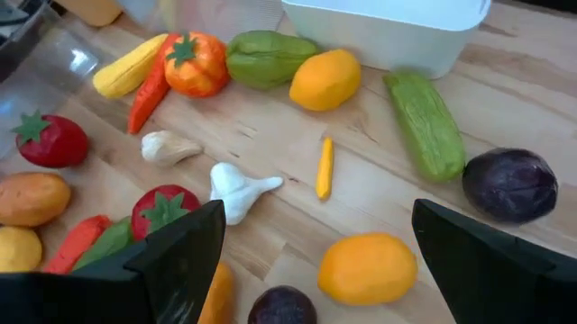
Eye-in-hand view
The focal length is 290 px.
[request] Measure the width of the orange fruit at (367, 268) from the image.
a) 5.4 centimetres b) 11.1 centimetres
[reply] a
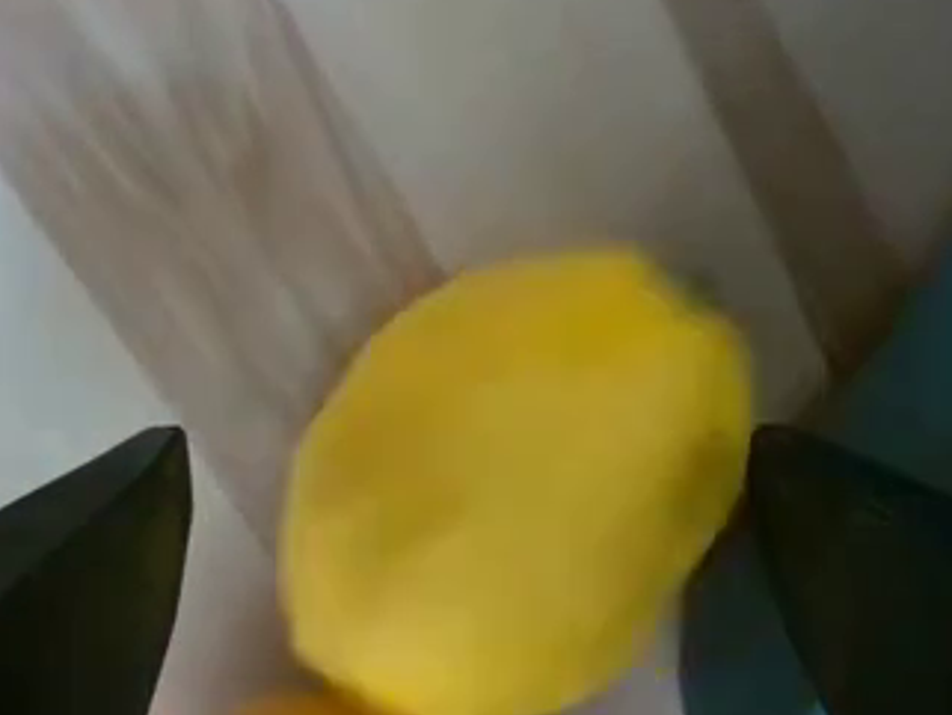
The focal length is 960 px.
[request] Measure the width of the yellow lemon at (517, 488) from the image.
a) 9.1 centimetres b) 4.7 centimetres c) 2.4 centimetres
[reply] b
